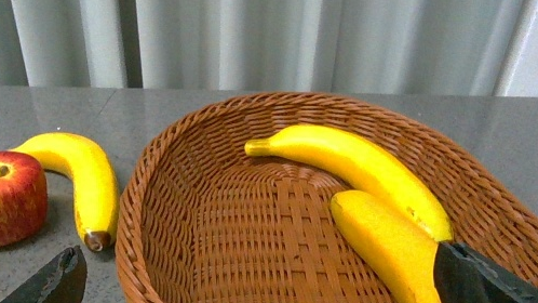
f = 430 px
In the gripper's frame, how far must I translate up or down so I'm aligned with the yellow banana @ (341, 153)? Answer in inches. 5 inches down.
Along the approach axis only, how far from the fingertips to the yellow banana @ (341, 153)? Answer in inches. Roughly 10 inches.
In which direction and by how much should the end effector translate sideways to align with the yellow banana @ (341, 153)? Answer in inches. 4 inches to the right.
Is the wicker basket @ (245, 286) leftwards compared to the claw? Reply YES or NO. NO.
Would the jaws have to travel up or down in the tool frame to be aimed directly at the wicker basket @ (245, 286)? Down.
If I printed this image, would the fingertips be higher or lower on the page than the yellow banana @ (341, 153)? Lower.
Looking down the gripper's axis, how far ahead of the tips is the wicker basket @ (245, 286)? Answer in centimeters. Roughly 13 centimeters.
